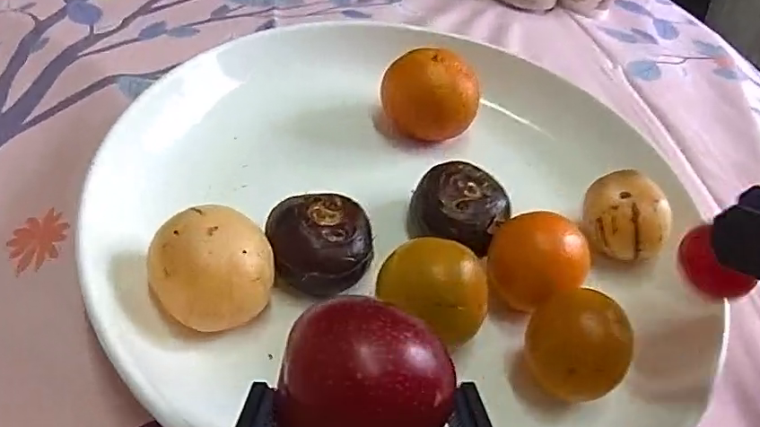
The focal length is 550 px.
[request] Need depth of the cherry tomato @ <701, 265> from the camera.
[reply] 0.161 metres from the camera.
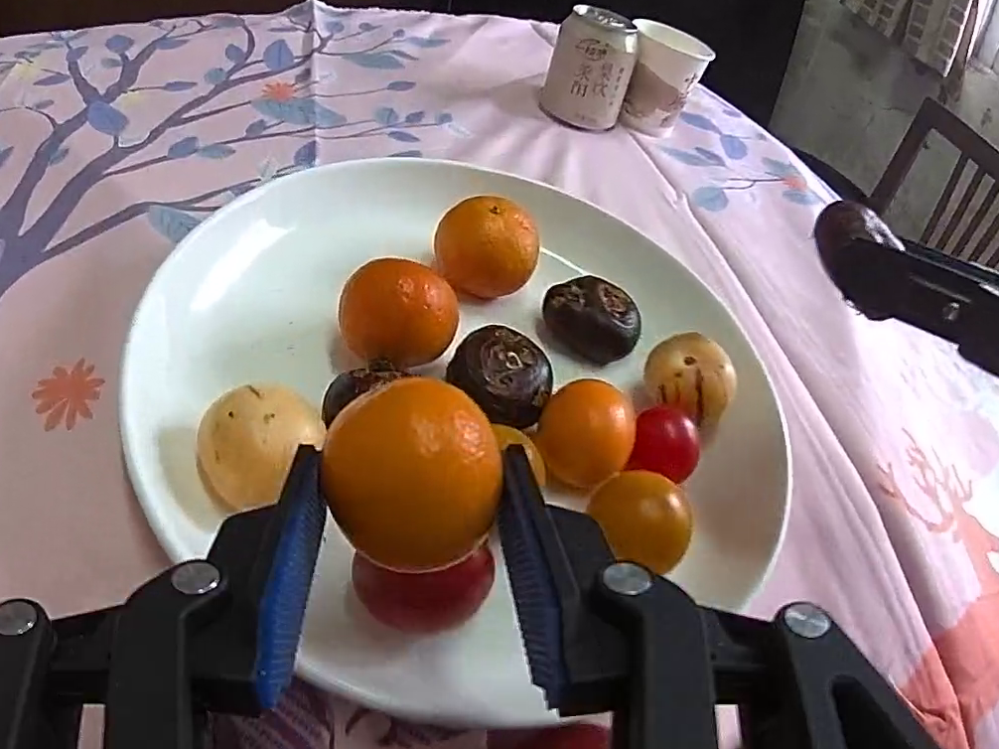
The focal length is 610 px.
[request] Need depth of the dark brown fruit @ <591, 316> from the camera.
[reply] 0.252 metres from the camera.
